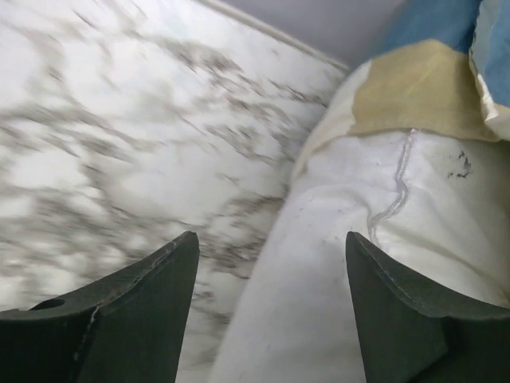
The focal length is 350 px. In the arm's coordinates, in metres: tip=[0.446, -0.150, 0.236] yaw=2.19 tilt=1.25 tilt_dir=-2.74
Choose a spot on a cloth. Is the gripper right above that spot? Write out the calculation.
Cloth: at (427, 191)
Where the gripper would land: (153, 277)
Offset right in the picture ≈ 0.072 m
Offset up in the picture ≈ 0.026 m
Picture right, in the arm's axes = (cos(yaw), sin(yaw)) = (cos(2.19), sin(2.19)) = (-0.580, 0.814)
Picture up, in the arm's axes = (-sin(yaw), cos(yaw)) = (-0.814, -0.580)
Move = offset right × picture right + offset up × picture up = 0.072 × (-0.580, 0.814) + 0.026 × (-0.814, -0.580) = (-0.063, 0.044) m
New position = tip + move = (0.446, -0.150) + (-0.063, 0.044) = (0.383, -0.106) m
Distance to move = √((-0.063)² + 0.044²) = 0.077 m
Lined up (within 0.02 m)? 0.077 ≥ 0.02, so no
